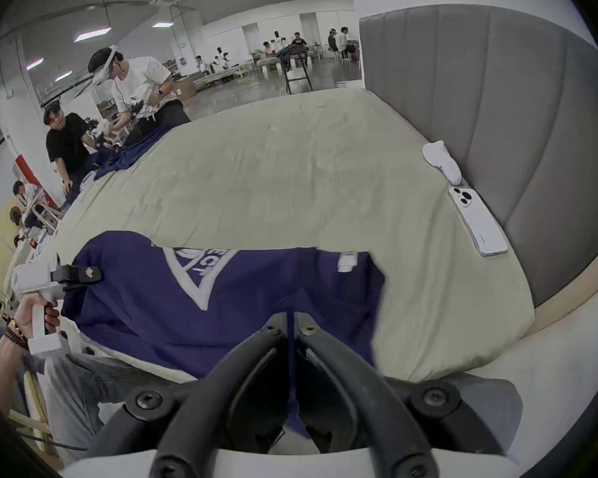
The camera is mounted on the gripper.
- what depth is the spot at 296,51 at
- Seen from the camera, the spot at 296,51 lies at a depth of 1.994 metres.
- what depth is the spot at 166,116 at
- Seen from the camera, the spot at 166,116 lies at a depth of 1.042 metres.
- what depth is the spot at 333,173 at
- Seen from the camera, the spot at 333,173 lies at a depth of 0.405 metres.
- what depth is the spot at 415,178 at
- Seen from the camera, the spot at 415,178 lies at a depth of 0.361 metres.
